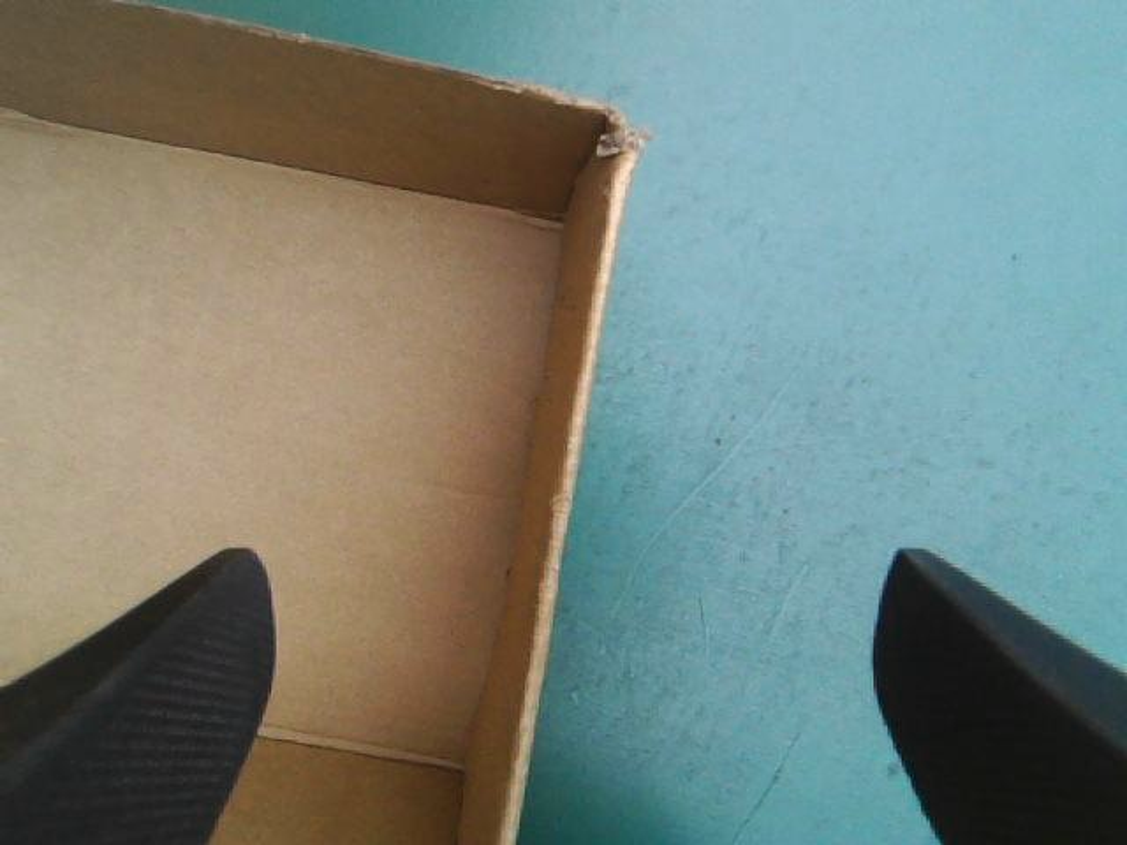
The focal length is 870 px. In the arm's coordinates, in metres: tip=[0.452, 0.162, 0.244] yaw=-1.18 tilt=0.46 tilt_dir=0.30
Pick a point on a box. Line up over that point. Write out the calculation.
Box: pixel (307, 268)
Where the gripper would land: (555, 563)
Gap right in the picture ≈ -0.076 m
Gap up in the picture ≈ 0.081 m
Picture right, in the arm's axes = (cos(yaw), sin(yaw)) = (cos(-1.18), sin(-1.18)) = (0.381, -0.925)
Picture up, in the arm's axes = (-sin(yaw), cos(yaw)) = (0.925, 0.381)
Move = gap right × picture right + gap up × picture up = -0.076 × (0.381, -0.925) + 0.081 × (0.925, 0.381) = (0.046, 0.101) m
Goal = tip + move = (0.452, 0.162) + (0.046, 0.101) = (0.498, 0.263) m
Length of the move = √(0.046² + 0.101²) = 0.111 m
Lined up to begin with (within 0.02 m)? 0.111 ≥ 0.02, so no
